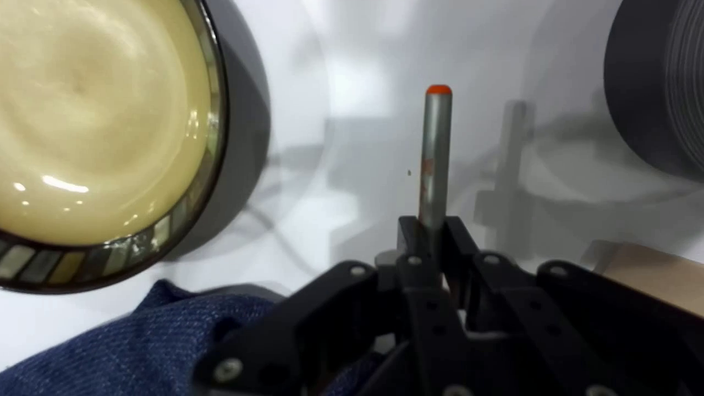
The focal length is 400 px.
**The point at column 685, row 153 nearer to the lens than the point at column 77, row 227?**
yep

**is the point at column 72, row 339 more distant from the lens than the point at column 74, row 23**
yep

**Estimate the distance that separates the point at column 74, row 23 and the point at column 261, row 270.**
about 17.5 cm

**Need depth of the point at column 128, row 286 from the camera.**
about 27.1 cm

